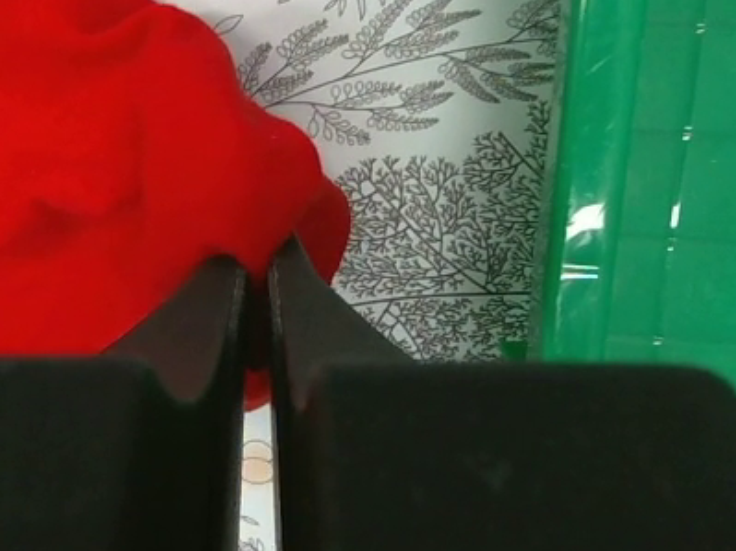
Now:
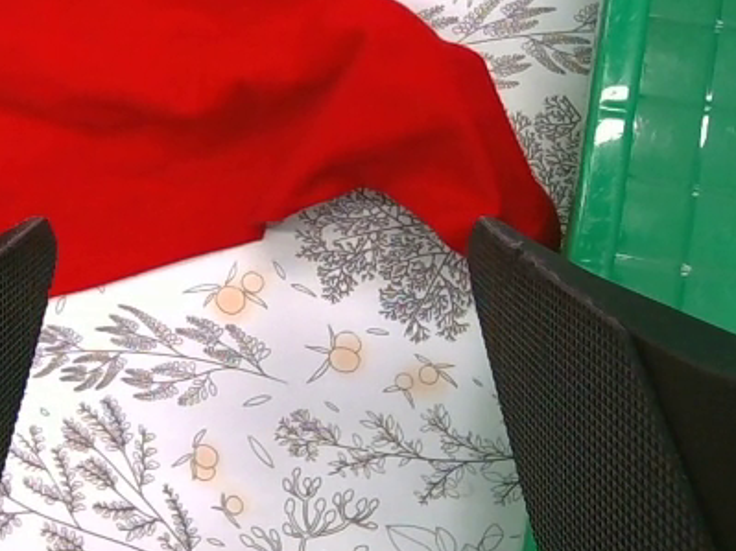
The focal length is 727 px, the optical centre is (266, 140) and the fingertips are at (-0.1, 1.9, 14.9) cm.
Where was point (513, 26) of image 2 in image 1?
[425, 42]
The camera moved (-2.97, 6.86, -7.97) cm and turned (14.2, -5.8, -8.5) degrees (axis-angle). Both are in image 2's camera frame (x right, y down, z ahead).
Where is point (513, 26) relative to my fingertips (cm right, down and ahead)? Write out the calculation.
In image 1: (425, 42)
Lens distortion: small
Corrected for the turn = (425, 42) rotated by (-14.2, 5.8, 8.5) degrees = (504, 253)
Shift in y = 253 - 26 = 227 px
Pixels from centre = 253 - 140 = 113 px
Depth = (focal length * move down - pixels from centre * move ahead) / shift = (727 * 6.86 - 113 * (-7.97)) / 227 = (4987.22 - (-900.61)) / 227 = 5887.83 / 227 = 25.9 cm
Right of the camera = (x - centre x) * depth / focal length = (513 - 266) * 25.9 / 727 = 8.8 cm
Down from the camera = (y - centre y) * depth / focal length = (26 - 140) * 25.9 / 727 = -4.1 cm
Offset = (right, down, depth) - fingertips = (8.8, -4.1, 25.9) - (-0.1, 1.9, 14.9) = (8.9, -6.0, 11.0) cm
Would closing now pinch that exact spot? no
